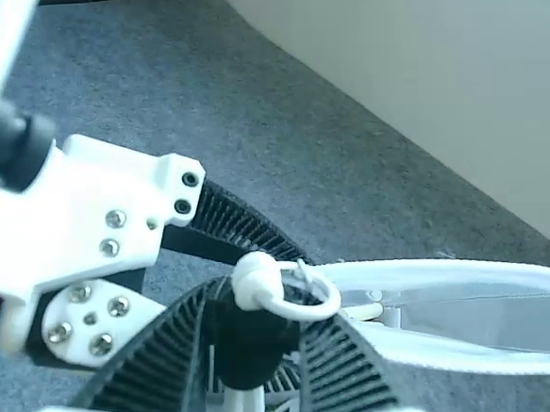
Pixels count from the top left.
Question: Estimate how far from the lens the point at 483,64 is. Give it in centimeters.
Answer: 45.6

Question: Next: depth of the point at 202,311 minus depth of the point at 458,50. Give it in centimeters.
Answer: -36.5

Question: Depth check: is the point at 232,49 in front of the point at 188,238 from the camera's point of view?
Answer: no

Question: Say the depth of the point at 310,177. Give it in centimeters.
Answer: 46.1

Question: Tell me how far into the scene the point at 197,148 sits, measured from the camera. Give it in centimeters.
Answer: 45.6

